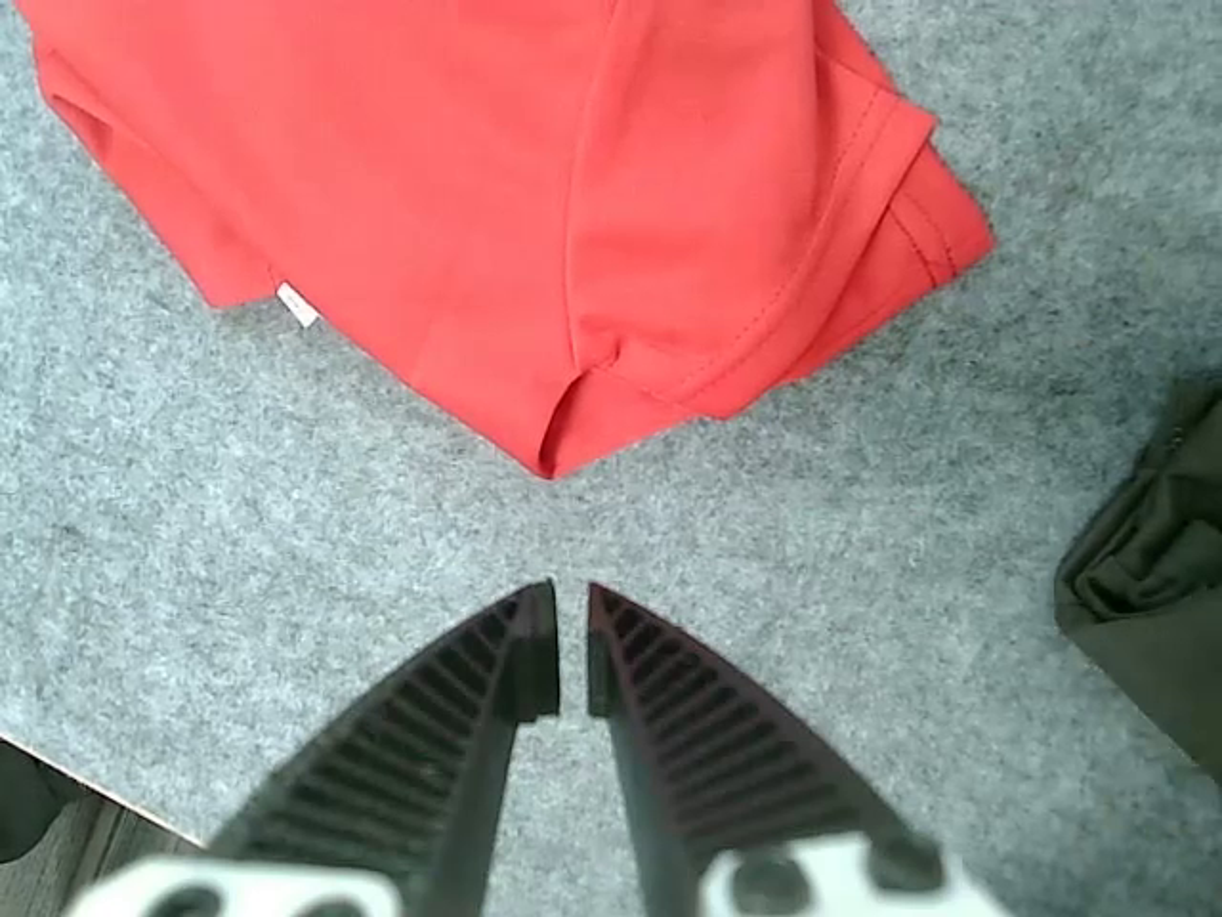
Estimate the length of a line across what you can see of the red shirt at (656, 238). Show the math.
Physical size ~ 23.0 cm
Endpoints: (161, 238), (990, 238)
Apparent size = 990 - 161 = 829 px
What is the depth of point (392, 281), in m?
0.216
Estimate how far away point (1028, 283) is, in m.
0.231
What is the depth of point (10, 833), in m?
0.807
